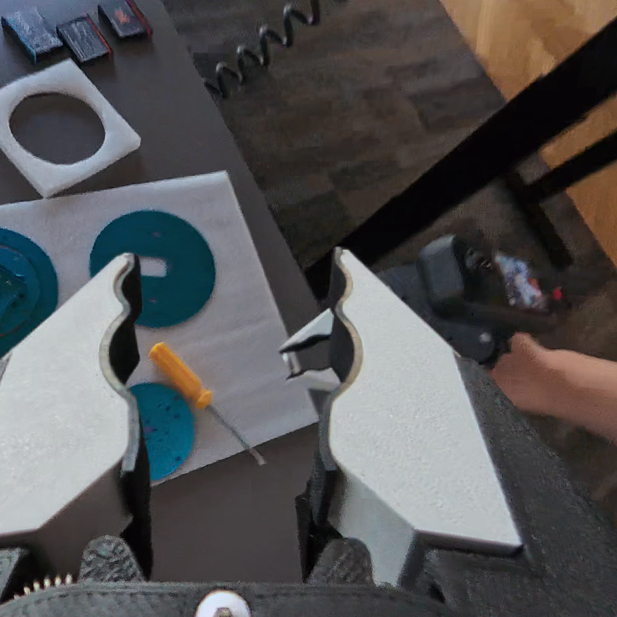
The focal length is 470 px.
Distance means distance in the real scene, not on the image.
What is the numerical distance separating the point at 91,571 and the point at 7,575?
1.1cm

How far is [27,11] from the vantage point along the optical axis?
1.452 ft

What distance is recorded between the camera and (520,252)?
5.831 feet

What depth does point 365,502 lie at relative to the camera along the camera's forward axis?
7.0 cm

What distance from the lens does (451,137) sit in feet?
5.926

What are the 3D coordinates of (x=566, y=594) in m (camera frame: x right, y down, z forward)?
(0.030, 0.034, 0.062)

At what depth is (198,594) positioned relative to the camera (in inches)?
2.04

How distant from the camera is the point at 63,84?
0.434 meters

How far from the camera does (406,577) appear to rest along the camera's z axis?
0.226 ft

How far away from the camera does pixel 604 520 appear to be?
0.237 ft

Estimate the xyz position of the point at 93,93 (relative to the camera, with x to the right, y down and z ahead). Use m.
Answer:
(-0.226, -0.223, 0.444)

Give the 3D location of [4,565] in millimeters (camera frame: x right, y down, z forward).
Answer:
(-39, 32, 54)

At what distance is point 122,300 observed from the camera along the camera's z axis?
10.3 cm
